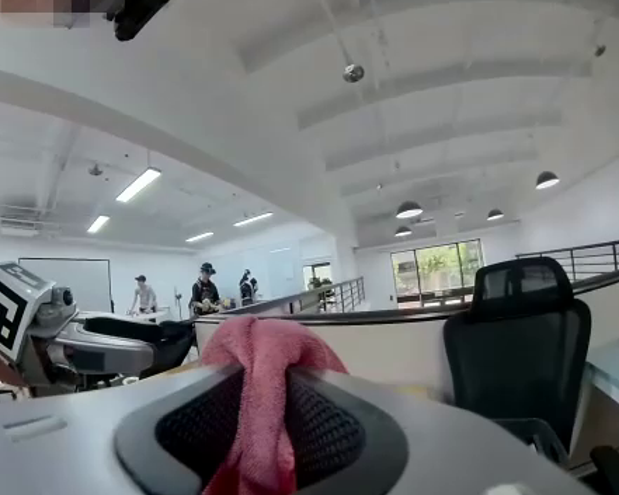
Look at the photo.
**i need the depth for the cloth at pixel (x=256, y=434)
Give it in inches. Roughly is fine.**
3 in

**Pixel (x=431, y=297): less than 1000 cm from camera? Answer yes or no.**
Yes

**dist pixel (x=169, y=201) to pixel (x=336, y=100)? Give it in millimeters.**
4323 mm

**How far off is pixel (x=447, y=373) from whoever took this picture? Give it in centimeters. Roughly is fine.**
65 cm

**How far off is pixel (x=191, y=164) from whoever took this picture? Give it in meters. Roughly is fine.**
1.44 m

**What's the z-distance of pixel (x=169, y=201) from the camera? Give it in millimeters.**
4504 mm

